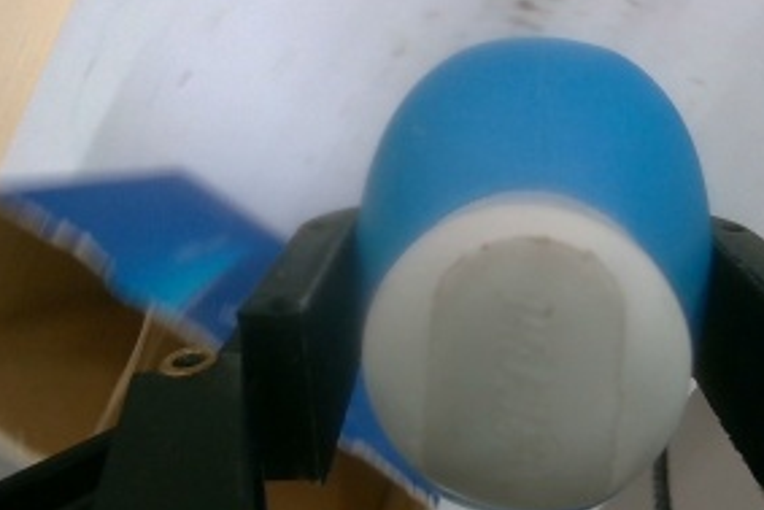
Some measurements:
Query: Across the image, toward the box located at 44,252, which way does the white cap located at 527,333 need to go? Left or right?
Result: left
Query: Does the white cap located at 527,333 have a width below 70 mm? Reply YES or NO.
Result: YES
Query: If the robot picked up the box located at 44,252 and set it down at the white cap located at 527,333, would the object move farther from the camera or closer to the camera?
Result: closer
